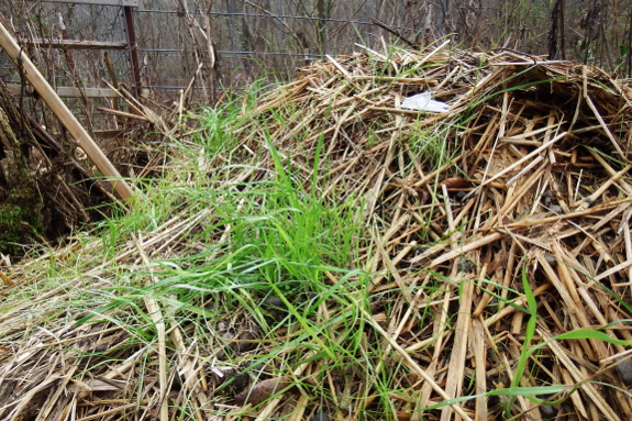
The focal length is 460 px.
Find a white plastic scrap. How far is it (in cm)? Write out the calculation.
Position in the image: (424, 103)
Edges: (403, 100), (448, 107)
Size in pixels = sqrt((448 - 403)**2 + (107 - 100)**2) = 46 px
True size ~ 6.9 cm
Distance from the camera = focal length * true size / size in pixels = 460 * 6.9 / 46 = 69.0 cm
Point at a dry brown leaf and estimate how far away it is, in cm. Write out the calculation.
Position in the image: (265, 390)
Edges: (235, 401), (292, 380)
Size in pixels = sqrt((292 - 235)**2 + (401 - 380)**2) = 61 px
True size ~ 5.8 cm
Distance from the camera = focal length * true size / size in pixels = 460 * 5.8 / 61 = 43.7 cm
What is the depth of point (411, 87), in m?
0.760
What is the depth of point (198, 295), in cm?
51.3
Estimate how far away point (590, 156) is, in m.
0.577
